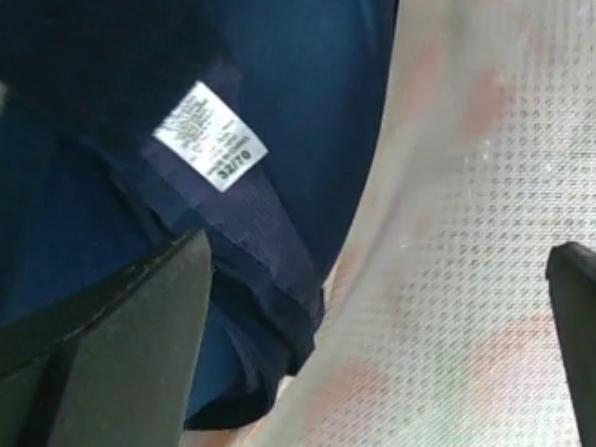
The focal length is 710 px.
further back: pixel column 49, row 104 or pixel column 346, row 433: pixel column 346, row 433
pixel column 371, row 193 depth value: 20 centimetres
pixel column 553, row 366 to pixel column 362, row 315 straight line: 5 centimetres
